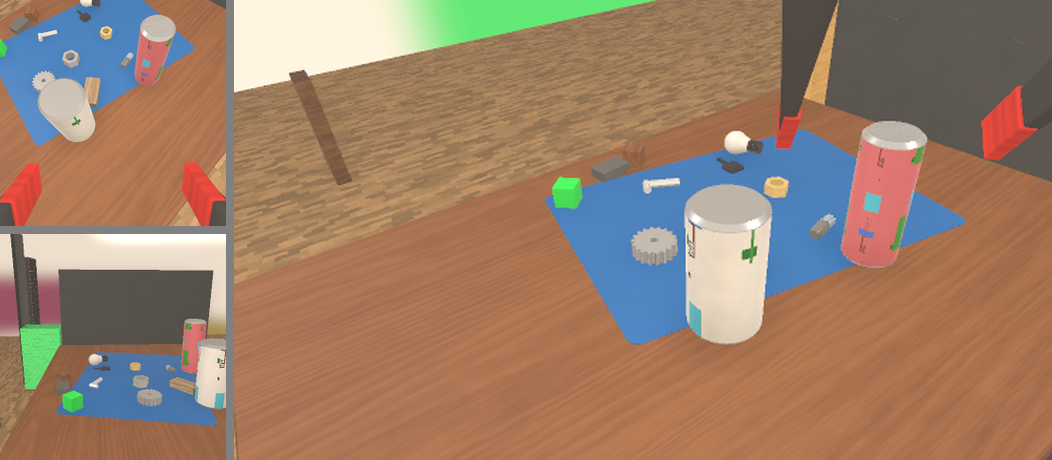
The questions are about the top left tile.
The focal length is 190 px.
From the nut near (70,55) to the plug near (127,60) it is 5.0 inches.
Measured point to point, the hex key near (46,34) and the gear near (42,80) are 5.1 inches apart.
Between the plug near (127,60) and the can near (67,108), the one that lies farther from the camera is the plug.
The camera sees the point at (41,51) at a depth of 17.4 inches.
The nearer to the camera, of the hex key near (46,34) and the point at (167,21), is the point at (167,21).
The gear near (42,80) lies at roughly 15.7 inches from the camera.
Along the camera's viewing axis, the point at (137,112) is 14.9 inches out.
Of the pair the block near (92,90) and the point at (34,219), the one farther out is the block near (92,90).
